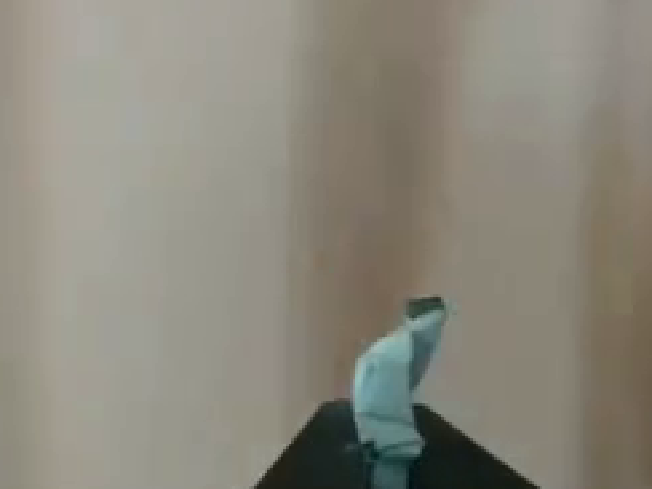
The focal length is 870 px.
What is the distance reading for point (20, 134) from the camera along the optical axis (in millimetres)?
148

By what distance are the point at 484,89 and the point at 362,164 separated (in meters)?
0.022

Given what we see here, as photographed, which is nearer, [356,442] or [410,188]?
[356,442]

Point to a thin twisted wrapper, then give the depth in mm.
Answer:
[391, 380], 100 mm

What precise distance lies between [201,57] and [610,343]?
3.05 inches

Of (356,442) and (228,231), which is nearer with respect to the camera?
(356,442)

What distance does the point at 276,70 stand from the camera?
0.138m

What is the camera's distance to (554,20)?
129 millimetres

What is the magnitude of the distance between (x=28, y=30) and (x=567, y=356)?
103mm

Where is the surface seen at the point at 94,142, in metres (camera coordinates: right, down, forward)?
(-0.039, -0.017, 0.145)

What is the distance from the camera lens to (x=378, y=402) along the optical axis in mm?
99

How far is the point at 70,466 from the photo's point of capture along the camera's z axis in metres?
0.149

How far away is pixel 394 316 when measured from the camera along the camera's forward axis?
0.136 metres

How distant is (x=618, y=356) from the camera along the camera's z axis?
5.11 inches

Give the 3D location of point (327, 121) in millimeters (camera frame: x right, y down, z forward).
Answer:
(0, -19, 137)

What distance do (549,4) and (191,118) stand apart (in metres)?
0.058

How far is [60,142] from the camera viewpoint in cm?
14.6
